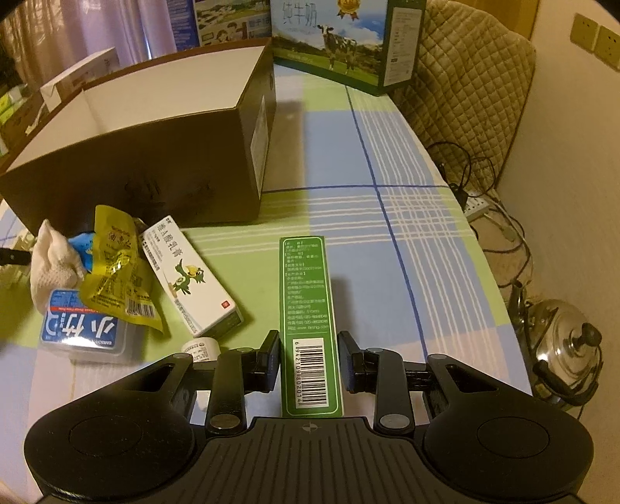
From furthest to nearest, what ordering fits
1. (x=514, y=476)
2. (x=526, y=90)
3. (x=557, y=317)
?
(x=526, y=90)
(x=557, y=317)
(x=514, y=476)

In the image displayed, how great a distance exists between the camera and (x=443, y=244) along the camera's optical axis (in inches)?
10.16

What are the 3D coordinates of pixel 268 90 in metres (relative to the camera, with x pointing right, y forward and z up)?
(-0.050, 0.298, 0.213)

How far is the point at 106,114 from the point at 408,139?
499mm

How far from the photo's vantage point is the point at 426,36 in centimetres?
44.5

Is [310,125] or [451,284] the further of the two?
[310,125]

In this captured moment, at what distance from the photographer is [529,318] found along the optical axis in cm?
40.9

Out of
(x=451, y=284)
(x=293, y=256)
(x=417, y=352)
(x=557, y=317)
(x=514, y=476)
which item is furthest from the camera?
(x=557, y=317)

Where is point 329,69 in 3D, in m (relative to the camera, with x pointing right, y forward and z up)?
(0.036, 0.441, 0.367)

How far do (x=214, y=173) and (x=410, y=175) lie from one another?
0.22 m

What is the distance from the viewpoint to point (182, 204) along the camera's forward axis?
0.25 meters

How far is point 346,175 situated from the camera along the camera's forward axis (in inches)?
12.15

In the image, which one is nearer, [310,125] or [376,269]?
[376,269]

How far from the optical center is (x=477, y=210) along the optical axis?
68.5 centimetres

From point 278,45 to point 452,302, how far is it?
23.04 inches

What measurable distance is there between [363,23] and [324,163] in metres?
0.27

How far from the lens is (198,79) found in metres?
0.34

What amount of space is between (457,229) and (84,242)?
1.337 ft

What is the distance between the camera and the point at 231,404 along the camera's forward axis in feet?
0.21

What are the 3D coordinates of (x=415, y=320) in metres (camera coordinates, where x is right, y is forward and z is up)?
(0.083, 0.216, -0.040)

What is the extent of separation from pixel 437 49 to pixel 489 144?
0.32m

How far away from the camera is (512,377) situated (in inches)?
7.19

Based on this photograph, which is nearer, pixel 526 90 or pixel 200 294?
pixel 200 294
